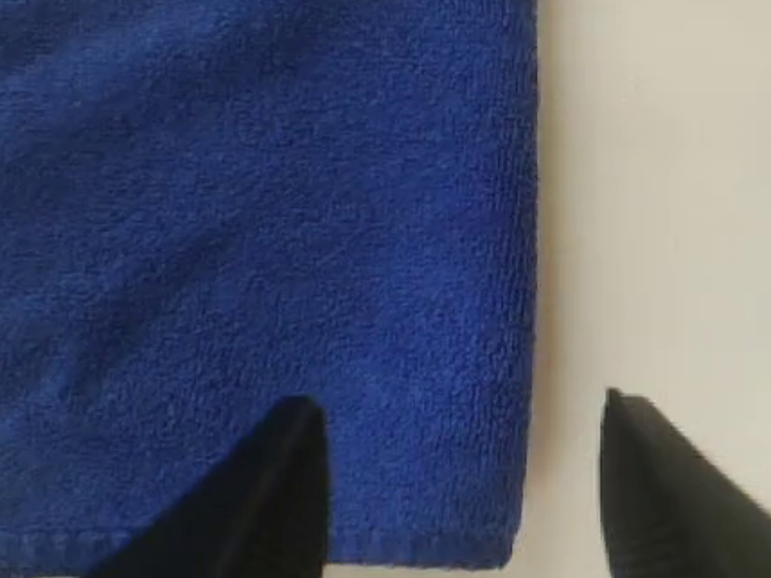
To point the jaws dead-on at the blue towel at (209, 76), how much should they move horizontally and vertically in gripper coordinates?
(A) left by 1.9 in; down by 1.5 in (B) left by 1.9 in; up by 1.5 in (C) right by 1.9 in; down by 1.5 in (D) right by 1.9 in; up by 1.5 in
(B) left by 1.9 in; up by 1.5 in
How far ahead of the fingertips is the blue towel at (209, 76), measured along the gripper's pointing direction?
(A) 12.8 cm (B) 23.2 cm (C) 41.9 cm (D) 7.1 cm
(D) 7.1 cm
